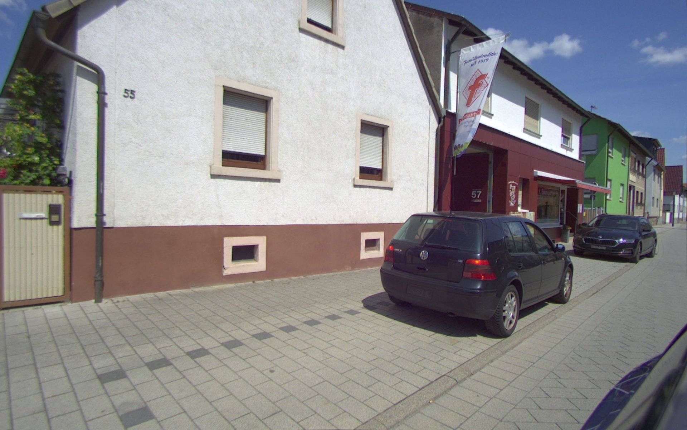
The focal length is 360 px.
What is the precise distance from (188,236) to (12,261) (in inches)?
80.5

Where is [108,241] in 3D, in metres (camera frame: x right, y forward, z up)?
(-3.16, 4.88, -0.41)

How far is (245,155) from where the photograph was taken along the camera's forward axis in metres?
6.61

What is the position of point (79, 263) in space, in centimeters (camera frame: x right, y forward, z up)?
(-342, 468, -66)

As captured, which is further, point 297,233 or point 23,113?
point 297,233

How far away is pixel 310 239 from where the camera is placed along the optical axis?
708 centimetres

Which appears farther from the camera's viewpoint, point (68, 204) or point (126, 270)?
point (126, 270)

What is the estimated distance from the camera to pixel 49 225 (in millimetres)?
4563

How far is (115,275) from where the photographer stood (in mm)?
4936

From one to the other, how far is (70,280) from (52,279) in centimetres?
20

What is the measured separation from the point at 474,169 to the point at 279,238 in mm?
9464

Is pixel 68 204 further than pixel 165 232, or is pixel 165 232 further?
pixel 165 232

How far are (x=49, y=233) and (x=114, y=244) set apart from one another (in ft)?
2.39

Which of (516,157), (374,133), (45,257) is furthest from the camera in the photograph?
(516,157)

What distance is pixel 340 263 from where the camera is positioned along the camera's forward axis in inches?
298

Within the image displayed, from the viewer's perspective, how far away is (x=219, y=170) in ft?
19.2

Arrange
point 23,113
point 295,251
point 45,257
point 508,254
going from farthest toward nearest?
1. point 295,251
2. point 23,113
3. point 45,257
4. point 508,254

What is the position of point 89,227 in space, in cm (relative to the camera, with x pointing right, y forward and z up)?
(-334, 476, -21)

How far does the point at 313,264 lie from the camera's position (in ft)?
23.4

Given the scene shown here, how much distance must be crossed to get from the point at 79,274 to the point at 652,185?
5345 centimetres

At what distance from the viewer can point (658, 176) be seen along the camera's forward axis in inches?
1664

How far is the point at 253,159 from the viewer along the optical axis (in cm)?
665

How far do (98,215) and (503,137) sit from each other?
11.8 meters
